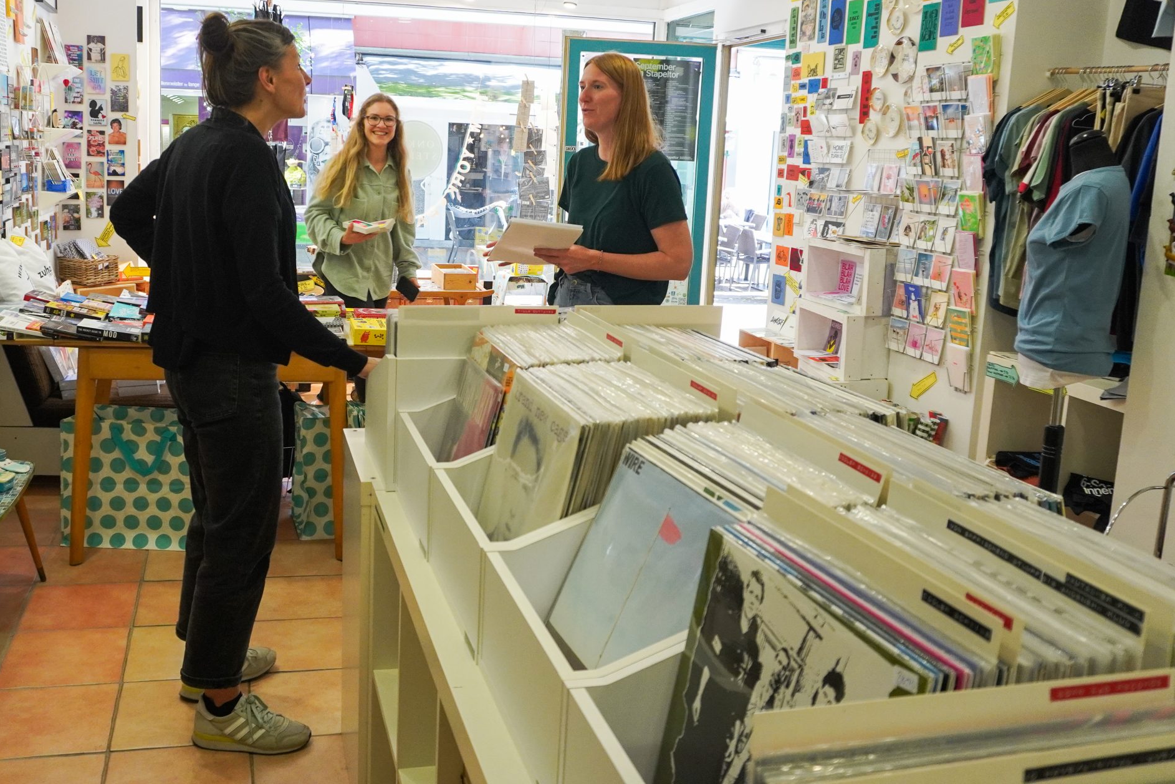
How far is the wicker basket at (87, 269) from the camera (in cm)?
573.4
